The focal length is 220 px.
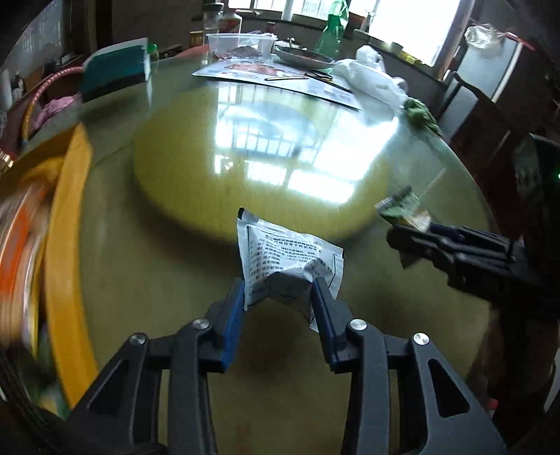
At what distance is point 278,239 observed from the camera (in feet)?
0.414

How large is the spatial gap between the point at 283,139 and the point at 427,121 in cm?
43.3

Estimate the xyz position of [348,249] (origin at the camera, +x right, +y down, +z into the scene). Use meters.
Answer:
(0.065, 0.017, 0.191)

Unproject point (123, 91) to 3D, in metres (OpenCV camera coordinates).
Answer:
(-0.332, -0.301, 0.299)

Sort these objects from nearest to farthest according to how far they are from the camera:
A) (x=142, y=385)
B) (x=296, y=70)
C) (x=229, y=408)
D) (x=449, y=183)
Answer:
(x=142, y=385), (x=229, y=408), (x=449, y=183), (x=296, y=70)

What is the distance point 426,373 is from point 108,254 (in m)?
0.222

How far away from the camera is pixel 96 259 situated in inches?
5.51

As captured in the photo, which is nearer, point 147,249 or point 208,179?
point 147,249

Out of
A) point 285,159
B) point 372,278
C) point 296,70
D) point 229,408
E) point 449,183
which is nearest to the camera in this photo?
point 229,408

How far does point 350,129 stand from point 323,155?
0.102 metres

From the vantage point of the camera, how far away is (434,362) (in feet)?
0.165

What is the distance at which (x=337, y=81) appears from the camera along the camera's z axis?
0.405m

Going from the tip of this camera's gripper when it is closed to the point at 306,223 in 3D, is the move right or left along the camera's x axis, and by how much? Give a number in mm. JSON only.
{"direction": "right", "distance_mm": 24}

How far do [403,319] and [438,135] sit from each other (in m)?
0.515

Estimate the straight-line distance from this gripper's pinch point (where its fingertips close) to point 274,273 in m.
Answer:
0.026

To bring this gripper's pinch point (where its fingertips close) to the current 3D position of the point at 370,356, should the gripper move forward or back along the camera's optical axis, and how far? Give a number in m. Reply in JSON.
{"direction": "back", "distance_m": 0.073}

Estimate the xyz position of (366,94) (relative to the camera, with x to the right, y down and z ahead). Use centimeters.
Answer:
(21.0, -32.4, 40.5)

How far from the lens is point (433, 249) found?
0.365ft

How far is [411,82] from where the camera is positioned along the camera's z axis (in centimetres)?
104.9

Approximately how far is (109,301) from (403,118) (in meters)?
0.613

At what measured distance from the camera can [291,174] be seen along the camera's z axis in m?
0.202

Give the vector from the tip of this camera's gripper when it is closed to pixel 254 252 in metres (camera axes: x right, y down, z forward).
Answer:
(-0.012, -0.024, -0.017)

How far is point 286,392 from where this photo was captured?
121 millimetres

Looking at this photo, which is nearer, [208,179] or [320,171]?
[208,179]

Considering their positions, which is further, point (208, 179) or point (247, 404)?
point (208, 179)

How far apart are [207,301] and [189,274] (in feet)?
0.085

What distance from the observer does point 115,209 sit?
16.9cm
